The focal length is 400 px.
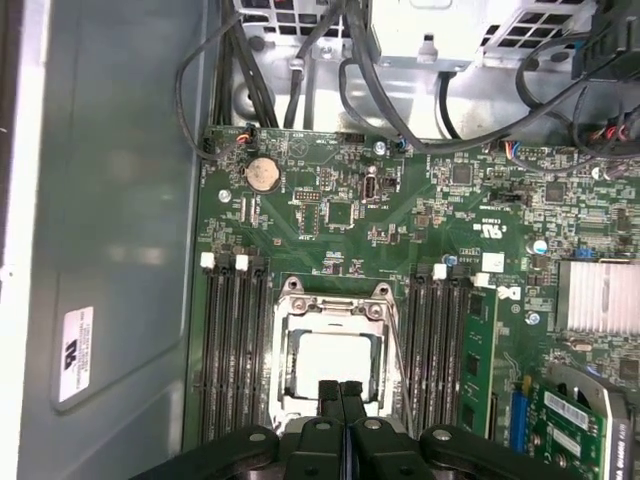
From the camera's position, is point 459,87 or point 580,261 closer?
point 580,261

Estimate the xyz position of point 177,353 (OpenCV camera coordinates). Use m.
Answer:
(-0.084, 0.065, 0.236)

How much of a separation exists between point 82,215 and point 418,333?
0.189 meters

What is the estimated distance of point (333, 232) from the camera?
0.246 m

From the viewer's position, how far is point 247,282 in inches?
9.58

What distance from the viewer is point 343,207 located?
0.807 ft

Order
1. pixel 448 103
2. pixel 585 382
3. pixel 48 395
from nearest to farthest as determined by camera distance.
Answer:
pixel 48 395 < pixel 585 382 < pixel 448 103

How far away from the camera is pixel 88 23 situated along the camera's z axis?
4.99 inches

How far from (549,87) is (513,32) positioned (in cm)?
5.0

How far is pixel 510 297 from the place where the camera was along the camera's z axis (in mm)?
243

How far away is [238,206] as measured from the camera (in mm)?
247

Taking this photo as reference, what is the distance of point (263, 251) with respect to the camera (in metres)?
0.246

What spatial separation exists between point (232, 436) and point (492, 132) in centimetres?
21.8

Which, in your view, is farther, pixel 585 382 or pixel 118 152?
pixel 585 382

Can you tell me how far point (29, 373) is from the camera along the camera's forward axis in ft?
0.336

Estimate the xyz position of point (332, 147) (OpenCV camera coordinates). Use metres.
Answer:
(0.009, -0.060, 0.247)

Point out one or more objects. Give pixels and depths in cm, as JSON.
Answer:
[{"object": "cpu cover", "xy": [336, 309], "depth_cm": 23.9}, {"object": "green motherboard", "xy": [340, 215], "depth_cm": 24.6}]

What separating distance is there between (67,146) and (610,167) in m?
0.285
